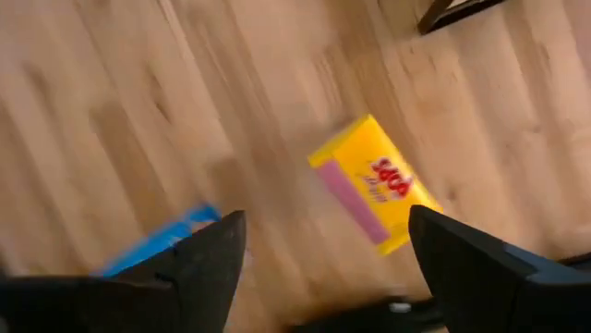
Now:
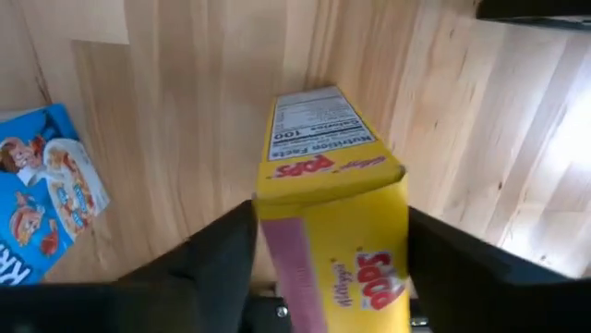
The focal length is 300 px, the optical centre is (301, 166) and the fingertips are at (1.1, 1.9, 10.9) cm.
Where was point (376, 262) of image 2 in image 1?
[382, 165]
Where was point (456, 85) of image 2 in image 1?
[438, 78]
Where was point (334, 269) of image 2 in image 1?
[364, 179]
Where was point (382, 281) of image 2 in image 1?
[395, 176]
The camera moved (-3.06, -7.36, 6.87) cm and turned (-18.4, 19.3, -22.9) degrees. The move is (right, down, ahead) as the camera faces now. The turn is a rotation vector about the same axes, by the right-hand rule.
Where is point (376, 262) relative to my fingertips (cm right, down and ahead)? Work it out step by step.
Same point in image 1: (382, 165)
Lens distortion: small
Corrected for the turn = (382, 165) rotated by (18.4, -19.3, 22.9) degrees = (296, 81)
Parallax in y = 81 - 262 = -181 px
Pixels from centre = 81 - 166 = -85 px
Depth = (focal length · move down - pixels from centre · move ahead) / parallax = (300 · (-7.36) - (-85) · 6.87) / (-181) = (-2208 - (-583.95)) / (-181) = -1624.05 / (-181) = 9.0 cm
Right of the camera = (x - centre x) · depth / focal length = (376 - 301) · 9.0 / 300 = 2.2 cm
Down from the camera = (y - centre y) · depth / focal length = (262 - 166) · 9.0 / 300 = 2.9 cm
Offset = (right, down, depth) - fingertips = (2.2, 2.9, 9.0) - (1.1, 1.9, 10.9) = (1.1, 1.0, -1.9) cm
Between the fingers? yes
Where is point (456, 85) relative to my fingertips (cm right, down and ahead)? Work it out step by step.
Same point in image 1: (438, 78)
Lens distortion: small
Corrected for the turn = (438, 78) rotated by (18.4, -19.3, 22.9) degrees = (381, 23)
Parallax in x = 381 - 456 = -75 px
Pixels from centre = 381 - 301 = 80 px
Depth = (focal length · move right - pixels from centre · move ahead) / parallax = (300 · (-3.06) - 80 · 6.87) / (-75) = (-918 - 549.6) / (-75) = -1467.6 / (-75) = 19.6 cm
Right of the camera = (x - centre x) · depth / focal length = (456 - 301) · 19.6 / 300 = 10.1 cm
Down from the camera = (y - centre y) · depth / focal length = (85 - 166) · 19.6 / 300 = -5.3 cm
Offset = (right, down, depth) - fingertips = (10.1, -5.3, 19.6) - (1.1, 1.9, 10.9) = (9.0, -7.2, 8.7) cm
Between the fingers? no
